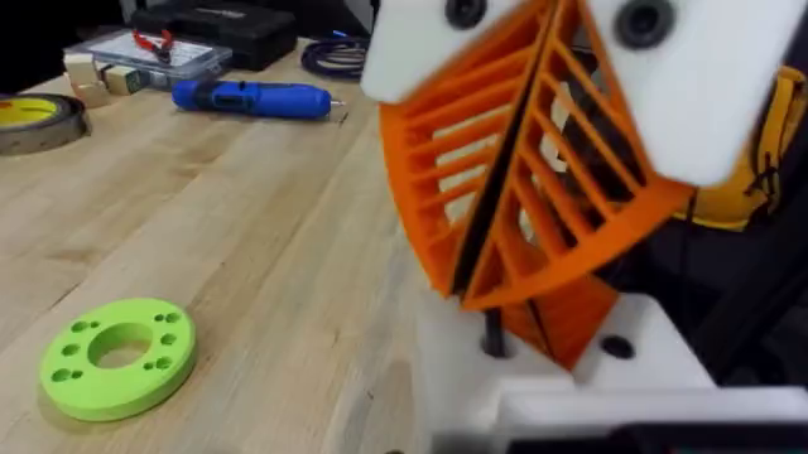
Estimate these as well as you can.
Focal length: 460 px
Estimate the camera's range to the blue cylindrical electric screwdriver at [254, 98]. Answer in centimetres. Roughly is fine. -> 60 cm
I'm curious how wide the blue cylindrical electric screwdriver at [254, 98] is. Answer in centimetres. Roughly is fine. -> 4 cm
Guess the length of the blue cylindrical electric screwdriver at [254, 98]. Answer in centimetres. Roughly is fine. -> 23 cm
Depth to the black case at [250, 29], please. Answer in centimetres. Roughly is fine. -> 75 cm
